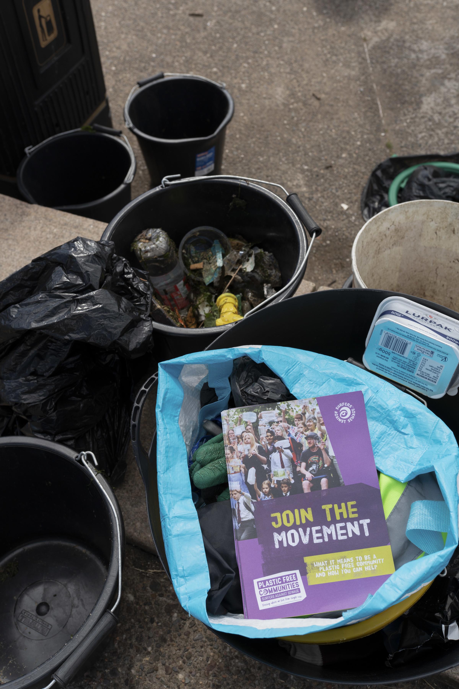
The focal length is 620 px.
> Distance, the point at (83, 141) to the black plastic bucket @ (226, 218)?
about 37.2 cm
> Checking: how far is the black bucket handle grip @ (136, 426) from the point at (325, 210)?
about 83.6 cm
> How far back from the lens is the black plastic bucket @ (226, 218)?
about 100.0 cm
